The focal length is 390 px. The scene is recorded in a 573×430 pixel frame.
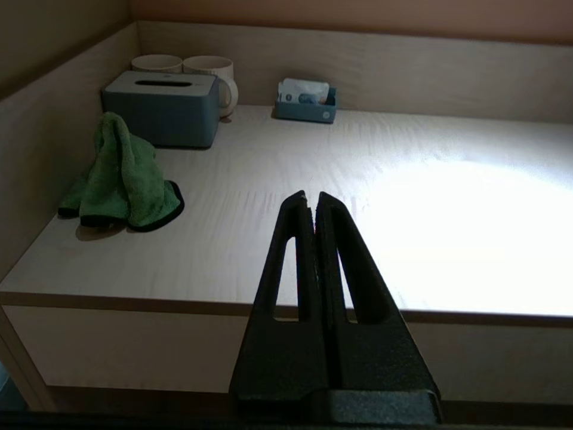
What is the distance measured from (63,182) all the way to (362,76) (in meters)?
0.56

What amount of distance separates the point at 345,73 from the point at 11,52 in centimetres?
55.2

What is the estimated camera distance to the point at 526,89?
781mm

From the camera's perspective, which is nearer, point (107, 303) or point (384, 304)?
point (384, 304)

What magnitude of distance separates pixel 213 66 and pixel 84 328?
20.28 inches

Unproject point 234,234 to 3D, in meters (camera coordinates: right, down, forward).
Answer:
(-0.062, 0.023, 0.459)

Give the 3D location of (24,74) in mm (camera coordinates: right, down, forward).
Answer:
(-288, -154, 416)

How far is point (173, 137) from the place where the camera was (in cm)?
60.4

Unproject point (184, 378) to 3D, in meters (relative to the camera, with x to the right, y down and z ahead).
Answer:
(-0.120, 0.193, 0.448)

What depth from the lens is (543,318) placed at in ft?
1.28

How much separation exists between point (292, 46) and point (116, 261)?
52.2cm

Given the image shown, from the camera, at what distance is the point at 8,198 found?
0.38 metres

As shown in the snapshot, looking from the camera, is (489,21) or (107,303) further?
(489,21)

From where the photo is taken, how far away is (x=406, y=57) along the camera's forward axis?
2.436 ft

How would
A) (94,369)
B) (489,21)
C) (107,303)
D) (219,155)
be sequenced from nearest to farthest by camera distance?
(107,303) < (94,369) < (219,155) < (489,21)

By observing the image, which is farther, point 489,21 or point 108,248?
point 489,21

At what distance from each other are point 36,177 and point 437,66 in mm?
702

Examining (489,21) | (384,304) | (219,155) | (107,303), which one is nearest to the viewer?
(384,304)

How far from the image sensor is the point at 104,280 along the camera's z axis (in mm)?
386

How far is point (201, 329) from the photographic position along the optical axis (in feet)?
1.30

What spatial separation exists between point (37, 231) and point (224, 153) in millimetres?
289

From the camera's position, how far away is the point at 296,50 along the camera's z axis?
0.73m

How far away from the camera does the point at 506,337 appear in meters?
0.41
